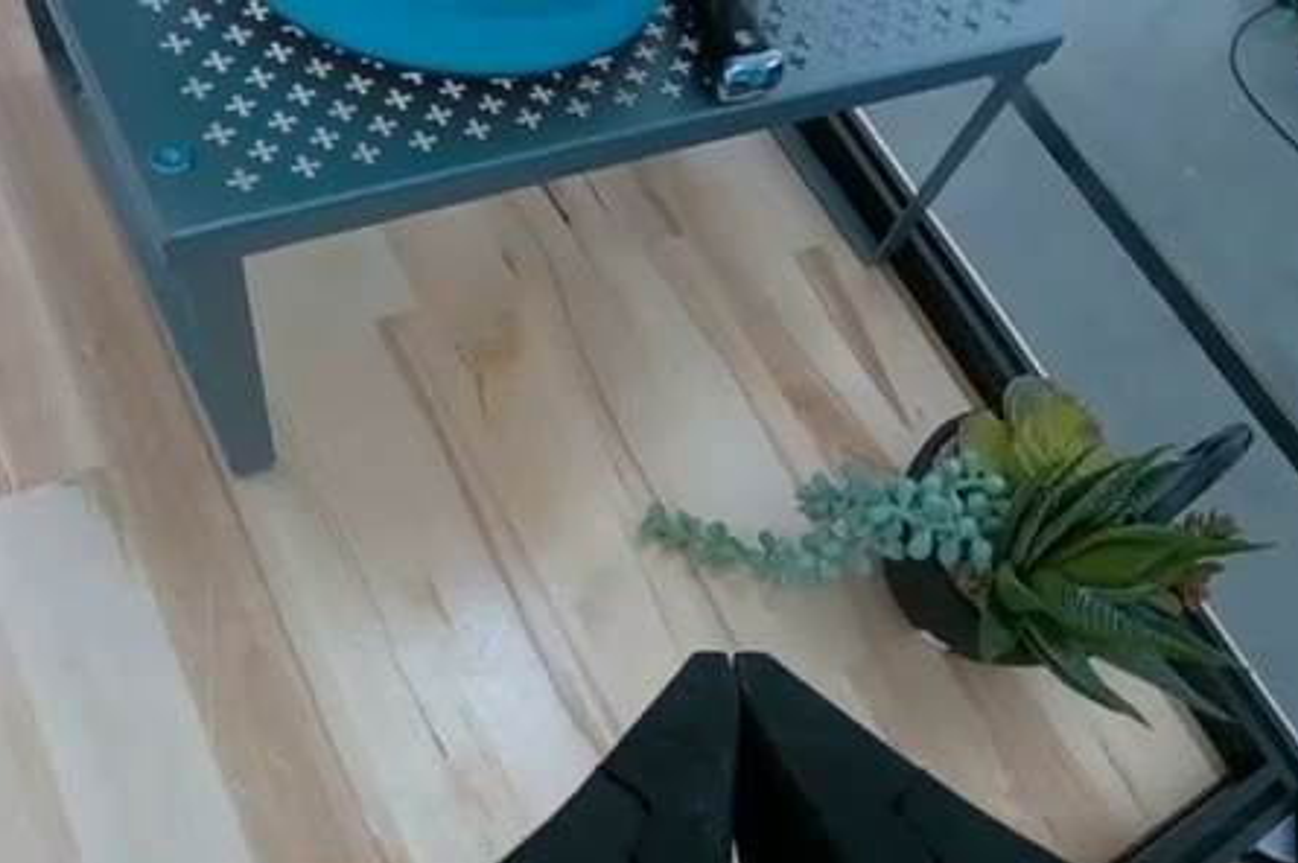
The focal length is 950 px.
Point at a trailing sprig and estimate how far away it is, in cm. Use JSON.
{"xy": [885, 514], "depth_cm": 32.5}
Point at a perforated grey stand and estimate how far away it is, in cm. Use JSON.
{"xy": [269, 144], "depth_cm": 24.2}
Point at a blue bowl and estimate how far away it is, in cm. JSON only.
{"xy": [482, 42], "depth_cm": 24.1}
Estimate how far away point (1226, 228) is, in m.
2.001
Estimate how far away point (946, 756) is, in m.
0.373
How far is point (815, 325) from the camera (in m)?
0.445
